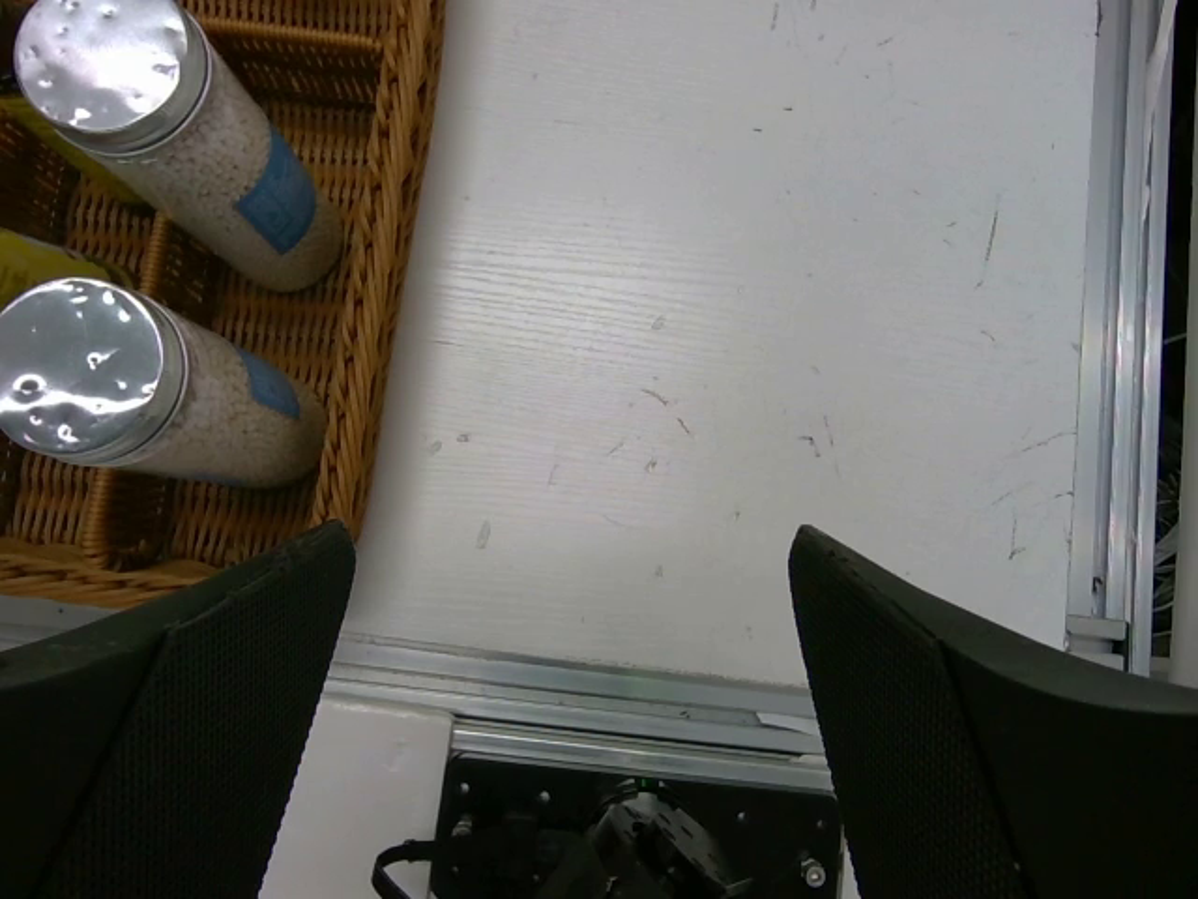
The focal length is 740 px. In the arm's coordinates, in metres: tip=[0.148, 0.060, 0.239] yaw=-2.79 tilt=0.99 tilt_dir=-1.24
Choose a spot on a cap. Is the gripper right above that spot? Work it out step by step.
Cap: at (94, 364)
Going straight down, the gripper lands at: (578, 540)
Error right in the image: about -0.145 m
Error up in the image: about 0.052 m
Image right, in the arm's axes = (cos(yaw), sin(yaw)) = (cos(-2.79), sin(-2.79)) = (-0.939, -0.344)
Image up, in the arm's axes = (-sin(yaw), cos(yaw)) = (0.344, -0.939)
Move = error right * image right + error up * image up = -0.145 * (-0.939, -0.344) + 0.052 * (0.344, -0.939) = (0.154, 0.001) m
Goal = tip + move = (0.148, 0.060) + (0.154, 0.001) = (0.302, 0.061) m
Distance to move = sqrt(0.154^2 + 0.001^2) = 0.154 m
Lined up (within 0.02 m)? 0.154 >= 0.02, so no
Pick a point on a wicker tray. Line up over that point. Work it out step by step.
Wicker tray: at (339, 70)
Going straight down, the gripper lands at: (578, 540)
Error right in the image: about -0.119 m
Error up in the image: about 0.230 m
Image right, in the arm's axes = (cos(yaw), sin(yaw)) = (cos(-2.79), sin(-2.79)) = (-0.939, -0.344)
Image up, in the arm's axes = (-sin(yaw), cos(yaw)) = (0.344, -0.939)
Move = error right * image right + error up * image up = -0.119 * (-0.939, -0.344) + 0.230 * (0.344, -0.939) = (0.191, -0.175) m
Goal = tip + move = (0.148, 0.060) + (0.191, -0.175) = (0.339, -0.115) m
Distance to move = sqrt(0.191^2 + (-0.175)^2) = 0.259 m
Lined up to begin with (within 0.02 m)? 0.259 >= 0.02, so no
